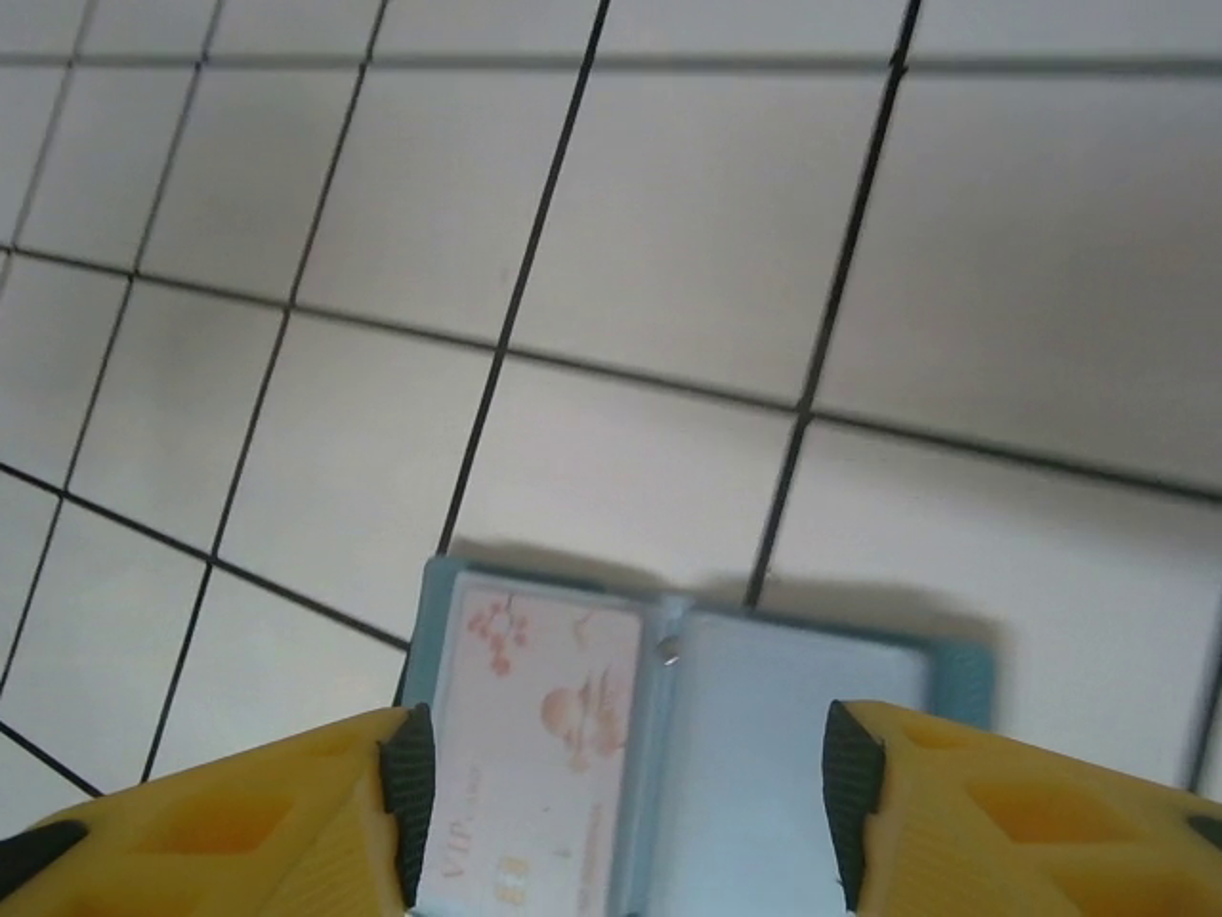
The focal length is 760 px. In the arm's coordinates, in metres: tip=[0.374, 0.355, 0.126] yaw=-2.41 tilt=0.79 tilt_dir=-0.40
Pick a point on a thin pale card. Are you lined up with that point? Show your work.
Thin pale card: pixel (543, 738)
Where the gripper would land if lowered vertically: (789, 694)
Error right in the image ≈ -0.067 m
Error up in the image ≈ -0.011 m
Image right, in the arm's axes = (cos(yaw), sin(yaw)) = (cos(-2.41), sin(-2.41)) = (-0.744, -0.668)
Image up, in the arm's axes = (-sin(yaw), cos(yaw)) = (0.668, -0.744)
Move = error right × image right + error up × image up = -0.067 × (-0.744, -0.668) + (-0.011) × (0.668, -0.744) = (0.043, 0.053) m
Goal = tip + move = (0.374, 0.355) + (0.043, 0.053) = (0.417, 0.408) m
Distance to move = √(0.043² + 0.053²) = 0.068 m
Lined up (within 0.02 m)? 0.068 ≥ 0.02, so no
